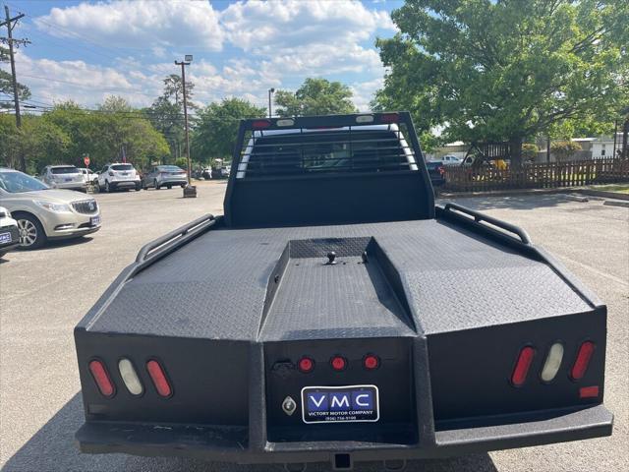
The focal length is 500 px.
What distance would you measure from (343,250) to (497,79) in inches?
633

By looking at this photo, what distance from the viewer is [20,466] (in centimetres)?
297

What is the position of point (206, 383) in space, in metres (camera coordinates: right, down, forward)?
(-0.46, 0.63, 2.13)

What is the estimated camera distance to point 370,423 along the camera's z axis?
208cm

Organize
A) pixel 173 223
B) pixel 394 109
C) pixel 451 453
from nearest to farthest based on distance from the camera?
pixel 451 453
pixel 173 223
pixel 394 109

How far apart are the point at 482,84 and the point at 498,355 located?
671 inches

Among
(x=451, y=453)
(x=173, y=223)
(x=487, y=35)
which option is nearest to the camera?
(x=451, y=453)

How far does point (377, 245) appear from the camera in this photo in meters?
3.18

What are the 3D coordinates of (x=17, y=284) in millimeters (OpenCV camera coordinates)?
(-4485, 734, 7535)

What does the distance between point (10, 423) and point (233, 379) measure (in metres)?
2.37

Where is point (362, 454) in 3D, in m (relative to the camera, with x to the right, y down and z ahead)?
(0.19, 0.86, 1.98)

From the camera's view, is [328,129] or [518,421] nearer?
[518,421]

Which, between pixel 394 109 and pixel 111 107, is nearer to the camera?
pixel 394 109

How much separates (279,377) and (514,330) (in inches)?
39.4

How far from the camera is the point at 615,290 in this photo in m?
5.91

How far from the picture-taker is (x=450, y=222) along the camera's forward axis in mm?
4289

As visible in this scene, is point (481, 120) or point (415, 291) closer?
point (415, 291)

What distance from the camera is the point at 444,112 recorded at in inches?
747

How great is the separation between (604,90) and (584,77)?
2.95 feet

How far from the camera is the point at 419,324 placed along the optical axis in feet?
6.86

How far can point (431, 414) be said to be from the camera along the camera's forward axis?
6.53 ft

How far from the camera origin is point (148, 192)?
2861cm

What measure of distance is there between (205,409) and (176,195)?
80.0 ft
